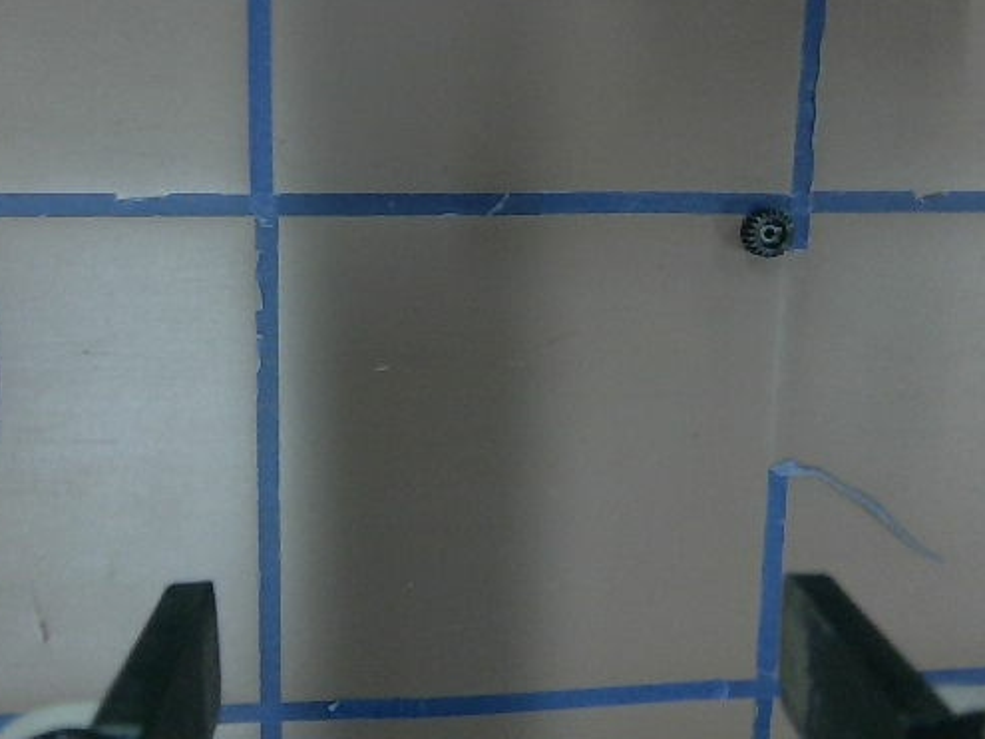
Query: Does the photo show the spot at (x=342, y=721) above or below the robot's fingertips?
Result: Below.
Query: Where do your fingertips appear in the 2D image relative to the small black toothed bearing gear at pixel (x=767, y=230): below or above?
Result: Below.
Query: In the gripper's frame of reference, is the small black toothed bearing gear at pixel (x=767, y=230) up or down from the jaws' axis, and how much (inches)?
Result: Up 1.7 in.
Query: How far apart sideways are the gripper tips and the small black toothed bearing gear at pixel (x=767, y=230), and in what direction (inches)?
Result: Right 5.6 in.
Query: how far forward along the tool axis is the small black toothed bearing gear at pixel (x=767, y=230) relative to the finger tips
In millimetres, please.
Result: 264 mm.
